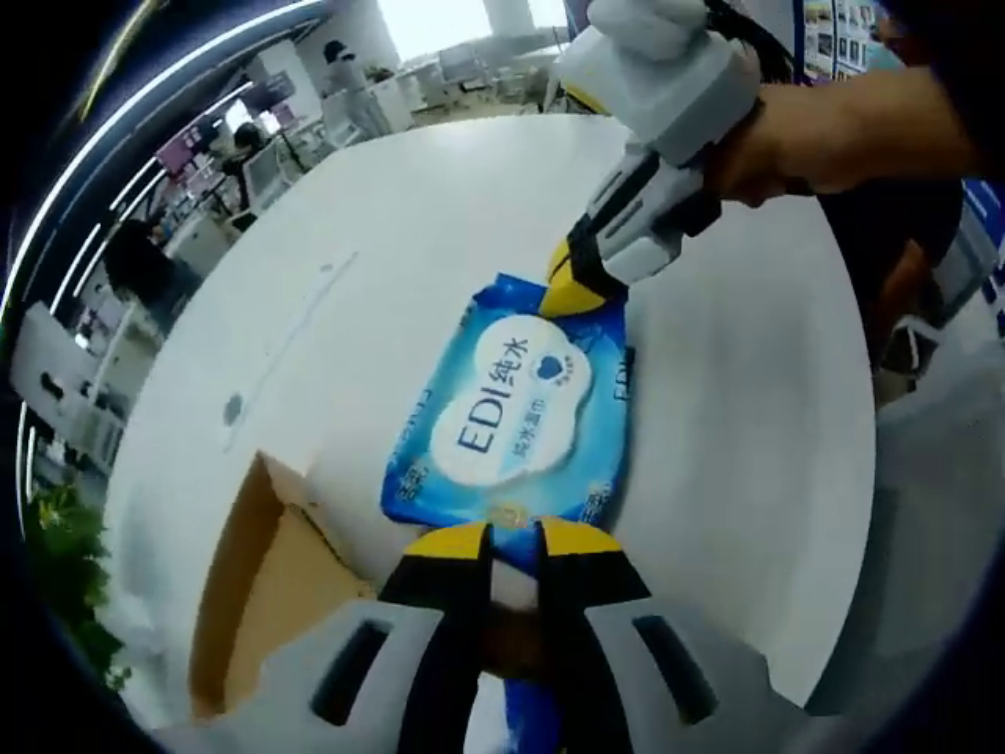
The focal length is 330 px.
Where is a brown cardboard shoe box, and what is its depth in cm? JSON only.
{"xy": [280, 577], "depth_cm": 16.2}
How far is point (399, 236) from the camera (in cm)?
35.2
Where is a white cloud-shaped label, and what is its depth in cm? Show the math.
Location: (507, 428)
Opposite edges: (468, 384), (574, 439)
Size in the image = √((574 − 468)² + (439 − 384)²) = 119 px
True size ≈ 6.6 cm
Distance from the camera = focal length × true size ÷ size in the image = 330 × 6.6 ÷ 119 = 18.3 cm
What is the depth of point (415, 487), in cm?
16.1
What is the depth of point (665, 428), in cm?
19.1
